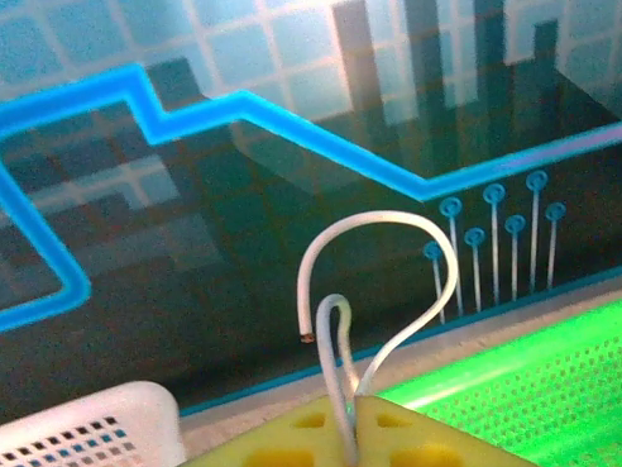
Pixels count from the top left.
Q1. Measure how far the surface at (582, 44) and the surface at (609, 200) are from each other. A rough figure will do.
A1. 0.16 metres

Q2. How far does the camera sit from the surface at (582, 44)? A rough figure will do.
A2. 0.32 metres

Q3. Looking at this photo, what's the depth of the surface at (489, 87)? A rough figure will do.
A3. 0.33 metres

